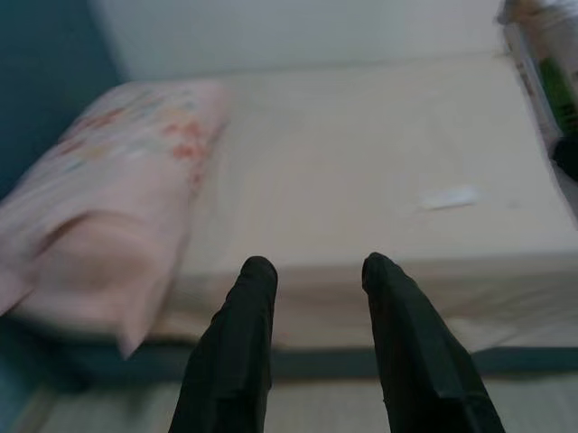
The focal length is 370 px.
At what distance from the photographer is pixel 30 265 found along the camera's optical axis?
21.06 inches

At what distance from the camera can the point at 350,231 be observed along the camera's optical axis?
0.633m

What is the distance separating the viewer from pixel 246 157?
32.59 inches

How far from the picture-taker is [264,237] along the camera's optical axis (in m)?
0.640

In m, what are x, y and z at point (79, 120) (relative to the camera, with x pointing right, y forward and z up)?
(-0.469, 0.802, 0.204)

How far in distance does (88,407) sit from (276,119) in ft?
2.700

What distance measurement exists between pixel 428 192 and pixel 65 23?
940mm

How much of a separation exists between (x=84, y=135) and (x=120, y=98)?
0.469 feet

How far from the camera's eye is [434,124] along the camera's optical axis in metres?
0.859

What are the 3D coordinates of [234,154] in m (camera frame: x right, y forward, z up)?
(-0.134, 0.841, 0.134)

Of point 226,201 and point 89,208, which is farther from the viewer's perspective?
point 226,201

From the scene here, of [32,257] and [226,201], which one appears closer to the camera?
[32,257]

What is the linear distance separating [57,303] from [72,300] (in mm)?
24

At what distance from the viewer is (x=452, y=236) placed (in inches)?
23.72

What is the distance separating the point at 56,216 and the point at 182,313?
0.251 metres

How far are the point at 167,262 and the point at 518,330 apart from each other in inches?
23.99

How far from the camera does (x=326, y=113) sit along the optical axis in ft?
3.076

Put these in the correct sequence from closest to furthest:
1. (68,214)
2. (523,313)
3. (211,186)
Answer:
(68,214) < (523,313) < (211,186)

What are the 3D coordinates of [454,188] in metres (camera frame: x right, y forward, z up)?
(0.301, 0.689, 0.046)

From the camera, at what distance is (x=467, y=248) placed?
0.582 metres

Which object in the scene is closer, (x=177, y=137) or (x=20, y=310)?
(x=20, y=310)

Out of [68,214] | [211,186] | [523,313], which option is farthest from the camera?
[211,186]

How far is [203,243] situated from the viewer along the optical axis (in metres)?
0.642
